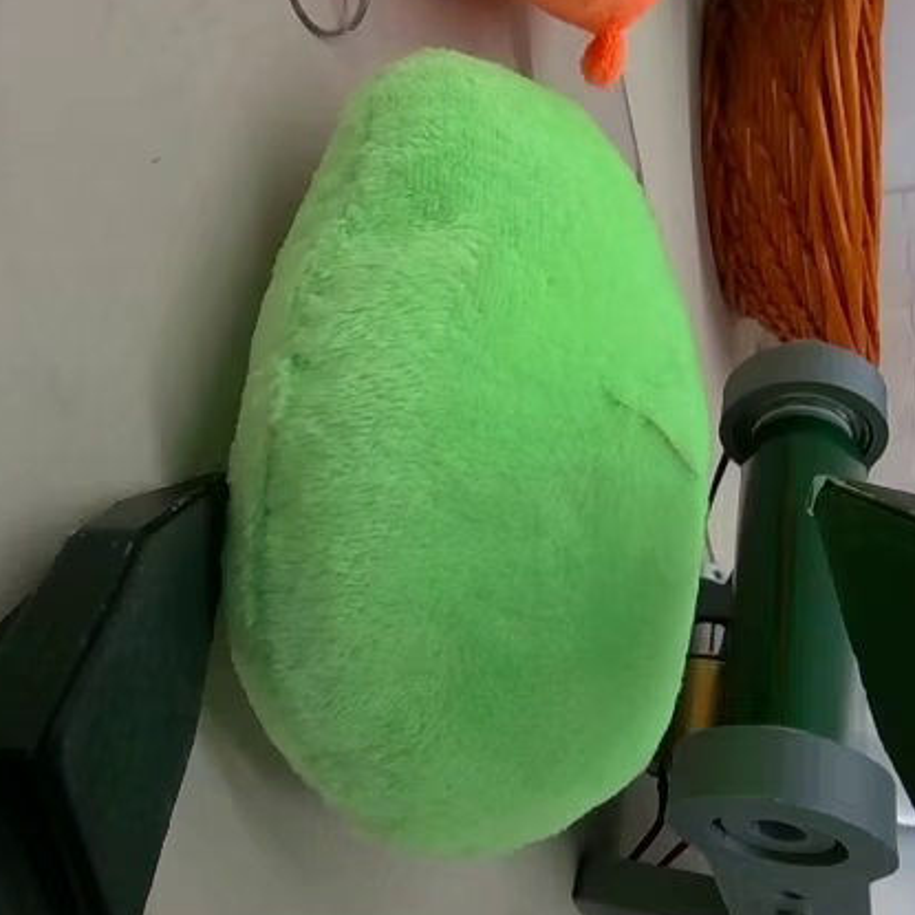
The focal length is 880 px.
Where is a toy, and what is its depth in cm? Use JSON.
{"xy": [466, 446], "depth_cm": 9.4}
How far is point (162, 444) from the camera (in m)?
0.09
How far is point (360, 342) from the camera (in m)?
0.09
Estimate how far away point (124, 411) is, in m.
0.09
